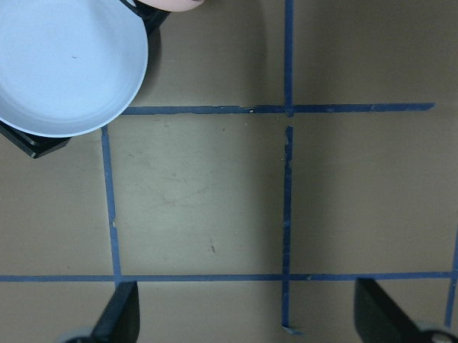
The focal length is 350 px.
- What forward distance along the gripper's pointing direction separates the fingertips from the plate located at (x=59, y=49)?
- roughly 11 inches
- What two moves in the plane perpendicular to the gripper's axis would put the TCP in line with the plate located at (x=59, y=49)?
- left by 8 inches and up by 6 inches
